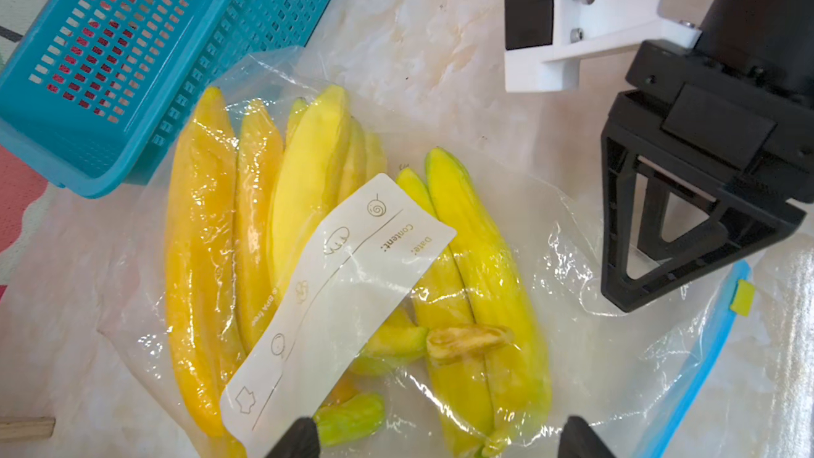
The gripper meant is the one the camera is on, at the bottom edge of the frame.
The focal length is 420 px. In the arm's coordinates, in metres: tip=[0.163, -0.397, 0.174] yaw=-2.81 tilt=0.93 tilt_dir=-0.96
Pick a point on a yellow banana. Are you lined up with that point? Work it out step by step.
Yellow banana: pixel (200, 210)
Spot straight below the gripper: (536, 412)
Gap right in the image: about -0.157 m
Gap up in the image: about 0.094 m
Image right, in the arm's axes = (cos(yaw), sin(yaw)) = (cos(-2.81), sin(-2.81)) = (-0.946, -0.326)
Image up, in the arm's axes = (-sin(yaw), cos(yaw)) = (0.326, -0.946)
Move = gap right * image right + gap up * image up = -0.157 * (-0.946, -0.326) + 0.094 * (0.326, -0.946) = (0.179, -0.038) m
Target = tip + move = (0.163, -0.397) + (0.179, -0.038) = (0.342, -0.435) m
Distance to move = sqrt(0.179^2 + (-0.038)^2) = 0.183 m
Lined up (within 0.02 m)? 0.183 >= 0.02, so no
